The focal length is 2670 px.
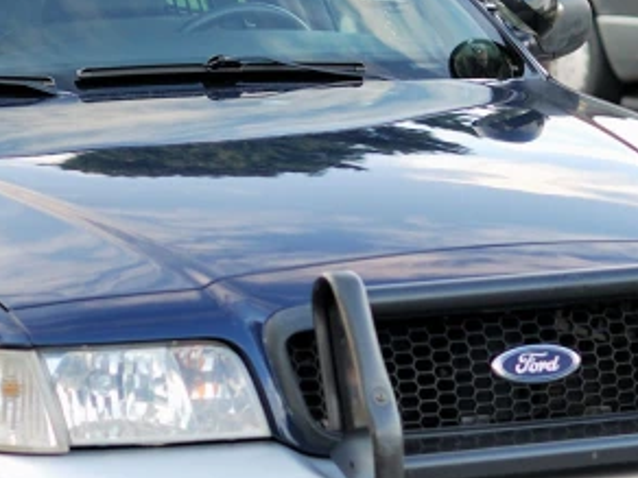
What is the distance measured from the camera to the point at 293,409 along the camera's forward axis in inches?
155

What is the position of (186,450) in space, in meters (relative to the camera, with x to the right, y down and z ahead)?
(-0.19, 0.31, 3.90)

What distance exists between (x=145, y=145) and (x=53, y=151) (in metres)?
0.16

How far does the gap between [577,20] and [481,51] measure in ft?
2.21

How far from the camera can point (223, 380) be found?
3.93 m

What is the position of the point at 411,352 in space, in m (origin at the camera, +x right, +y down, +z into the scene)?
(0.14, 0.17, 4.05)

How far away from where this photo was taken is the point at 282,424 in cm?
393

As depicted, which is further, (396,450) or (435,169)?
(435,169)

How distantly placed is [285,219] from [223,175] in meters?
0.26

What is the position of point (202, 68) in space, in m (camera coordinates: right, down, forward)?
(-0.23, -0.33, 5.15)

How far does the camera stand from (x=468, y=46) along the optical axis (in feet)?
18.3

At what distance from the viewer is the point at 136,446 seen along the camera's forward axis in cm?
391

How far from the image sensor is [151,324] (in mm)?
3926

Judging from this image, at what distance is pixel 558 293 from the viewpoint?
13.3 feet

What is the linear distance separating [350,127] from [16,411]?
3.75 feet

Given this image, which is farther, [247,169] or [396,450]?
[247,169]

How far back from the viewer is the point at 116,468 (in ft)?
12.7

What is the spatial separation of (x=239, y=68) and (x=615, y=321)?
1229 millimetres

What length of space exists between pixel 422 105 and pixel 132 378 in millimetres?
1348

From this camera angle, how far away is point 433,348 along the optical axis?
13.4ft
